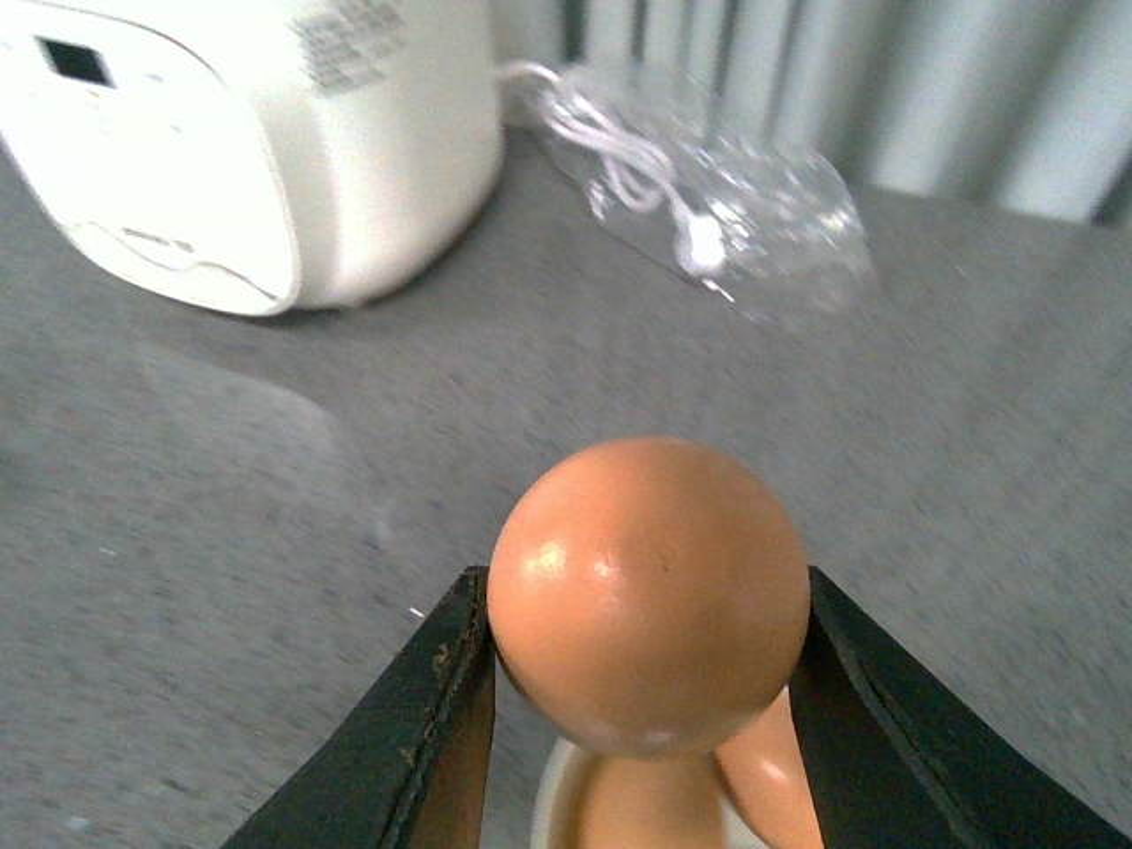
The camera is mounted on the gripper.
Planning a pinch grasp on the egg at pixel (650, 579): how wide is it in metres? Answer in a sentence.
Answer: The width of the egg at pixel (650, 579) is 0.040 metres.
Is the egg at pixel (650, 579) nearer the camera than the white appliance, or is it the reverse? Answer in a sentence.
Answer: Measured from the camera, the closer of the egg at pixel (650, 579) and the white appliance is the egg.
